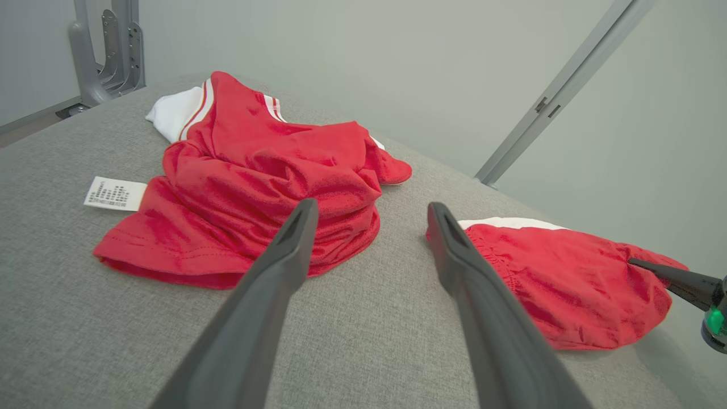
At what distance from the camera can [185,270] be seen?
143 millimetres

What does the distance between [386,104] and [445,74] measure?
0.138 metres

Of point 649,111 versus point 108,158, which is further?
point 649,111

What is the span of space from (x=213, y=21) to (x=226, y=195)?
54.0cm

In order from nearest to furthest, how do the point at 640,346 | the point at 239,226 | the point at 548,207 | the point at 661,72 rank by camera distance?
the point at 239,226
the point at 640,346
the point at 661,72
the point at 548,207

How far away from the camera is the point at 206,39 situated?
0.550m

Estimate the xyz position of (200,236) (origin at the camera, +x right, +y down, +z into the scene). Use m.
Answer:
(-0.095, 0.024, 0.158)

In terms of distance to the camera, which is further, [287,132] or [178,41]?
[178,41]

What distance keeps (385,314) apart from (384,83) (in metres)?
0.516

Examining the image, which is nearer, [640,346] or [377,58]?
[640,346]

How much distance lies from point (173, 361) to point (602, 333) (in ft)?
1.050

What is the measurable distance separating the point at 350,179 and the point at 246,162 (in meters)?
0.071

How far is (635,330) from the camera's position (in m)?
0.236

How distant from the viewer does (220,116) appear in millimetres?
239

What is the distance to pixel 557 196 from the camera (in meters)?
0.713

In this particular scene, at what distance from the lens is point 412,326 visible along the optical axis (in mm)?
195

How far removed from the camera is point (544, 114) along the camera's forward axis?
0.601m

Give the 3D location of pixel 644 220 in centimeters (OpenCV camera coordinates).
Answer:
(76.9, 7.1, 71.7)

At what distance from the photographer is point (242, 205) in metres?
0.168

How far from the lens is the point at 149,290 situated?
5.77 inches

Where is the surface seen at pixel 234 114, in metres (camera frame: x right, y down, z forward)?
(-0.117, -0.073, 0.247)

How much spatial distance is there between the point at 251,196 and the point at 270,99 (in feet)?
0.598

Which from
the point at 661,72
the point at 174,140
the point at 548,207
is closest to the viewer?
the point at 174,140
